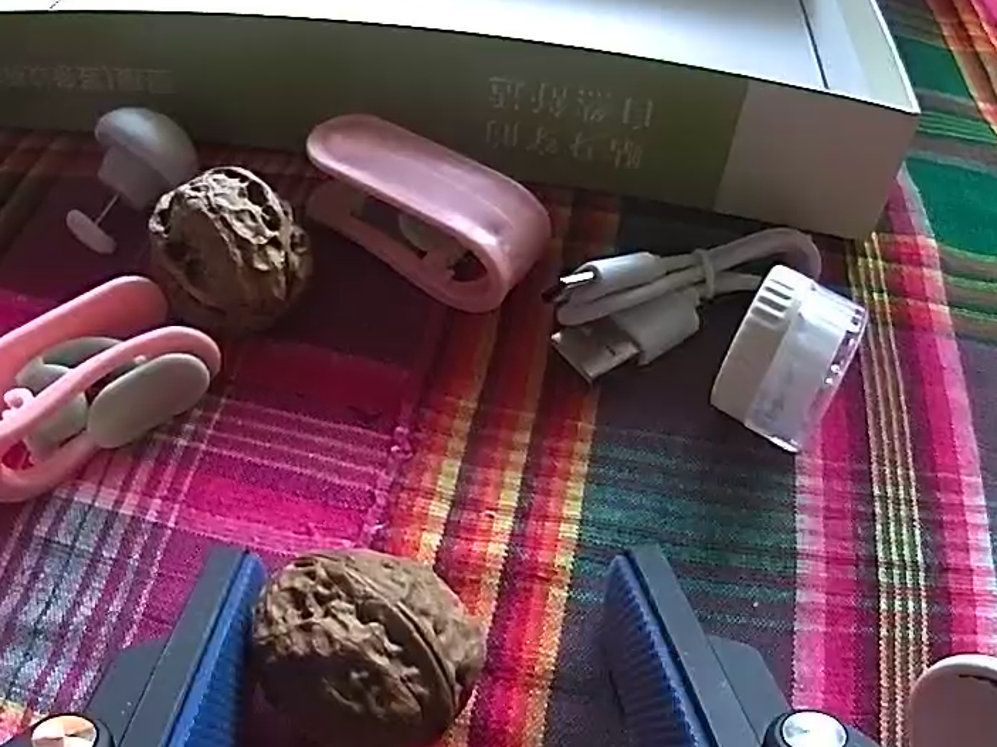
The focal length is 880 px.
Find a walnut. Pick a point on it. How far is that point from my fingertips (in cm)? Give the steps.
Where the fingertips would meet: pixel (435, 590), depth ~ 12.9 cm
Walnut: pixel (368, 652), depth ~ 10.0 cm
Ahead = object depth - fingertip depth = 10.0 - 12.9 = -2.9 cm
Right of the fingertips ~ -0.8 cm
Down from the fingertips ~ 0.0 cm
Distance = sqrt(ahead**2 + right**2 + down**2) = sqrt((-2.9)**2 + (-0.8)**2 + 0.0**2) = 3.0 cm
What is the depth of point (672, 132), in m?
0.167
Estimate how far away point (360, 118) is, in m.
0.165
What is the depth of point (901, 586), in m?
0.125
